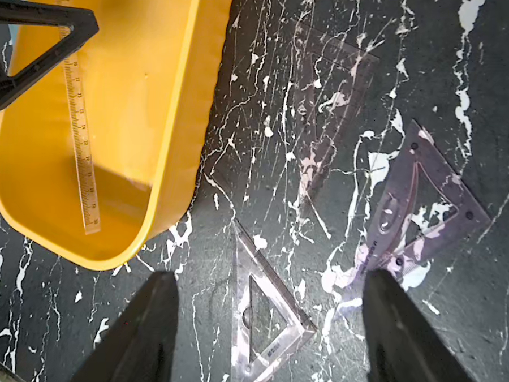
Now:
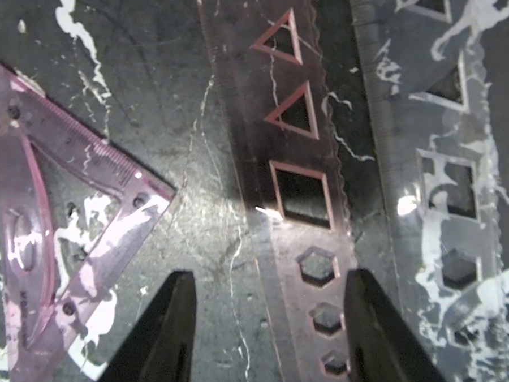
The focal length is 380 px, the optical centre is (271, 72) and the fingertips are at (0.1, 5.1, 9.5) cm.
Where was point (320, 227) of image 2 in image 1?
out of view
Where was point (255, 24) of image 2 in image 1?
out of view
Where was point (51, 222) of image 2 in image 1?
[409, 208]
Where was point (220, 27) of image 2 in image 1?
out of view
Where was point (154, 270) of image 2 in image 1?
[461, 259]
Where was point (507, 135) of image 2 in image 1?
out of view
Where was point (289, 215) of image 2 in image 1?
out of view
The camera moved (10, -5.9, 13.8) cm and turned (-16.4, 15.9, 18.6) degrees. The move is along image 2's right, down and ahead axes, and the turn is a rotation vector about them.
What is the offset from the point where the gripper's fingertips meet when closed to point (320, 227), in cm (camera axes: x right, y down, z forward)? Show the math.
Same point in image 1: out of view, so can't triangulate
Depth by eye: about 11.7 cm
Right of the camera: about 1.5 cm
Down from the camera: about 4.4 cm
Offset = (right, down, depth) - fingertips = (1.5, 4.4, 11.7) - (0.1, 5.1, 9.5) = (1.4, -0.7, 2.2) cm
Between the fingers? no
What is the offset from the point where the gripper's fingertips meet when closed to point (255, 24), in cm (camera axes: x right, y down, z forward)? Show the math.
Same point in image 1: out of view, so can't triangulate
Depth by eye: about 10.5 cm
Right of the camera = (x - centre x) * depth / focal length = (255 - 271) * 10.5 / 380 = -0.4 cm
Down from the camera = (y - centre y) * depth / focal length = (24 - 72) * 10.5 / 380 = -1.3 cm
Offset = (right, down, depth) - fingertips = (-0.4, -1.3, 10.5) - (0.1, 5.1, 9.5) = (-0.5, -6.4, 1.0) cm
Between the fingers? no
